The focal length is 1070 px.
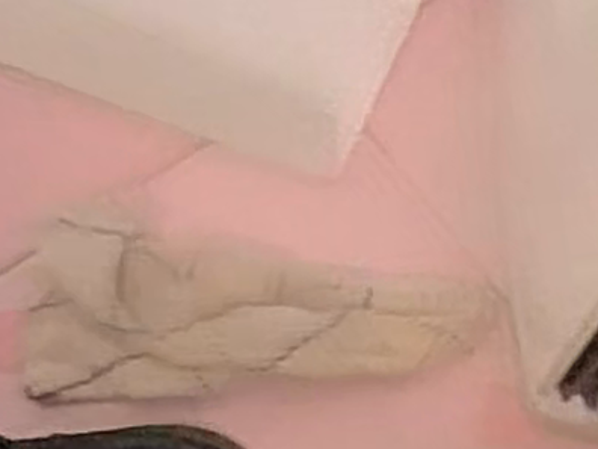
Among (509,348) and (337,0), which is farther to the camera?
(337,0)

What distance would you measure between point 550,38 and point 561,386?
0.363 m

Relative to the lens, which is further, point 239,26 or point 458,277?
point 239,26

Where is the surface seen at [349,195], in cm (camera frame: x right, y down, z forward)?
(3.8, -2.2, 80.5)

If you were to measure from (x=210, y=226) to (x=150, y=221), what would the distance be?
0.141 feet

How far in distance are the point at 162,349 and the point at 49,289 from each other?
9.6 cm

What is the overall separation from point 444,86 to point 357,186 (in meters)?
0.190

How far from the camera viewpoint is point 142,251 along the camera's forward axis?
754 mm

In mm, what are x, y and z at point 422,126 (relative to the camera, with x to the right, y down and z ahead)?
(113, -90, 970)

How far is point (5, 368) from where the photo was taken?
0.755 metres

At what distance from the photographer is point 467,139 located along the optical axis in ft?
3.173

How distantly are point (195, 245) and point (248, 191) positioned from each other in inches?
2.51

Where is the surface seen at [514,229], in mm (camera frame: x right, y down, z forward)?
(199, 4, 981)

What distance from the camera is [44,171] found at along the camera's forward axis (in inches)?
35.50

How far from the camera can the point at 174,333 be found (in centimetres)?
72.0

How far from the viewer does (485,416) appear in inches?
28.89

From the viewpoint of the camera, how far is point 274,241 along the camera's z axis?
780mm

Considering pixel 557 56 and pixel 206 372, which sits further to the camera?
pixel 557 56

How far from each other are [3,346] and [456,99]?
1.448 feet

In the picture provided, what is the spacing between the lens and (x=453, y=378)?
0.736 meters

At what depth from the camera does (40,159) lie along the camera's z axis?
35.21 inches
